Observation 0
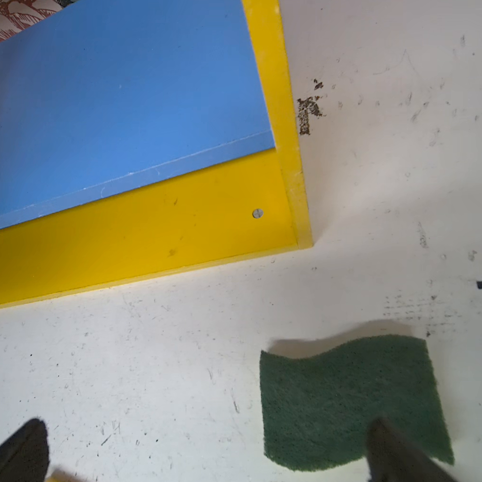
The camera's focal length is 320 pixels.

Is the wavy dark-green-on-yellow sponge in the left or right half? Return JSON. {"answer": "right"}
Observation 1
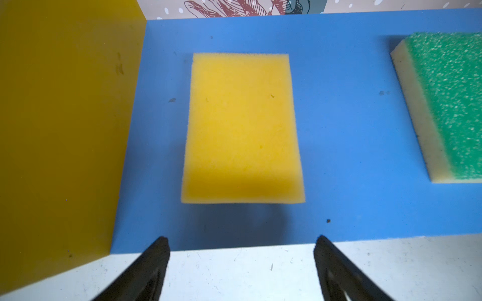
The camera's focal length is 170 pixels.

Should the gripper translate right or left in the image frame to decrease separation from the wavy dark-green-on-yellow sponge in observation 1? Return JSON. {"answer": "right"}
